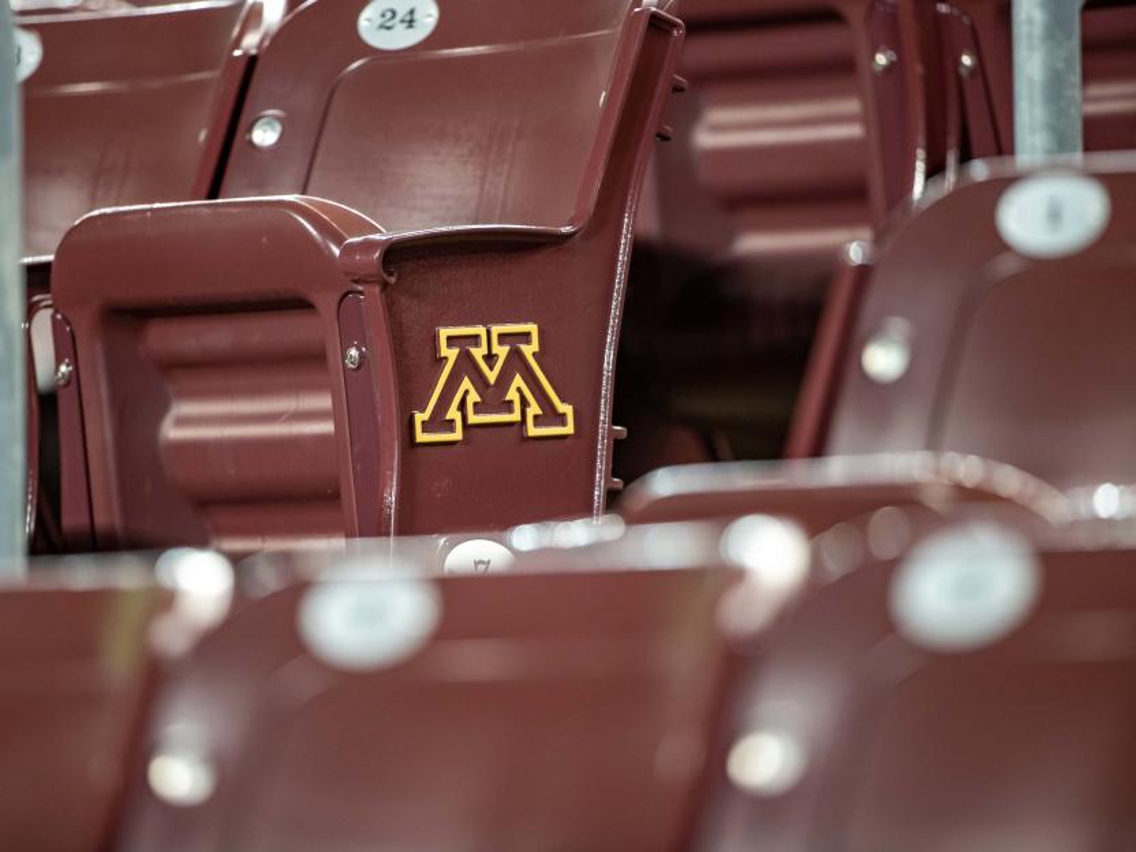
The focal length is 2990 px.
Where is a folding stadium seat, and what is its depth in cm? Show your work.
Pixel: (841, 489)
Opposite edges: (624, 497), (1067, 497)
Size in pixels = 1067 - 624 = 443 px
Real size: about 39.3 cm
Depth = focal length * real size / size in pixels = 2990 * 39.3 / 443 = 265.3 cm
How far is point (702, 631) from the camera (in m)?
2.351
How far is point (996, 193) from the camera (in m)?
3.312
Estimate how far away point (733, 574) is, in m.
2.354
